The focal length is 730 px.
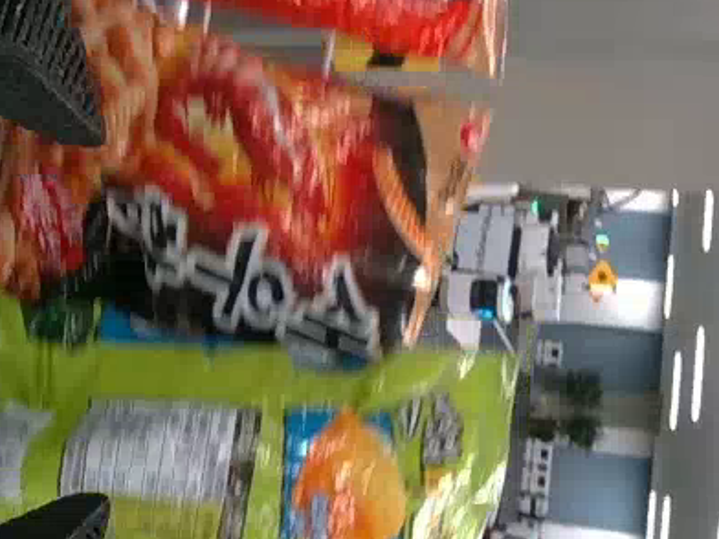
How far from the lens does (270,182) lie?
0.294m

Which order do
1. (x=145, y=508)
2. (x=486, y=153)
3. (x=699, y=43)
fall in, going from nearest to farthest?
1. (x=145, y=508)
2. (x=699, y=43)
3. (x=486, y=153)

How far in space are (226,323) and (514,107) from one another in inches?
61.42

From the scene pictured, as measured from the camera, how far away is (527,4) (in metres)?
1.502

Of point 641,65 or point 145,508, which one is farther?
point 641,65

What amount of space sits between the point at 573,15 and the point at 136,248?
1.368 metres

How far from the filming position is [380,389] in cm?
28.0

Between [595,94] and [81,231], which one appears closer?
[81,231]

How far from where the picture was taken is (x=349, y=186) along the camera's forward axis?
30.1 cm

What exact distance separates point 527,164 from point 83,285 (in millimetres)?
1841

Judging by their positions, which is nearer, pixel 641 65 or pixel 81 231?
pixel 81 231

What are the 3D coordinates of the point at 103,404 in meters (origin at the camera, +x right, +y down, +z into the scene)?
(-0.093, 0.049, 0.264)

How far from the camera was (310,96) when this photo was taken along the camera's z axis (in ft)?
0.996

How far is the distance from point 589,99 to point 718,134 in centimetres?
32.9

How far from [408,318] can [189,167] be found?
110 millimetres

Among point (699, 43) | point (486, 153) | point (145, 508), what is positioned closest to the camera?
point (145, 508)

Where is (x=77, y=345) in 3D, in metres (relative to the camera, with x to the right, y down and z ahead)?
(-0.105, 0.029, 0.273)

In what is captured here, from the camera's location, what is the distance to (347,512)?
0.268 meters

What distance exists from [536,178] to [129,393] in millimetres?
1963

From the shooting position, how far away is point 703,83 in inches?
59.32

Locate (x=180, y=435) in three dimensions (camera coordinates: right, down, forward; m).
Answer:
(-0.064, 0.060, 0.257)

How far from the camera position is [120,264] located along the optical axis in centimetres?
30.3

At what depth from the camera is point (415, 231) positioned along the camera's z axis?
1.021ft
